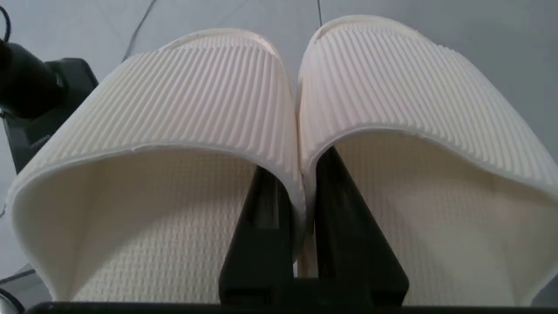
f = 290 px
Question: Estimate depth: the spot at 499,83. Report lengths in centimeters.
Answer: 51.2 centimeters

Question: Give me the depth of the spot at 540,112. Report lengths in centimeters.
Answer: 47.9 centimeters

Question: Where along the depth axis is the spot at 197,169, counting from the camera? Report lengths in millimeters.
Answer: 127 millimeters

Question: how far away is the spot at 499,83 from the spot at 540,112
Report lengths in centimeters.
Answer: 8.2 centimeters

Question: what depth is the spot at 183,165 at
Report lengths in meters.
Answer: 0.129 meters

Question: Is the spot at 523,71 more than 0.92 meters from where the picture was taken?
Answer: Nope

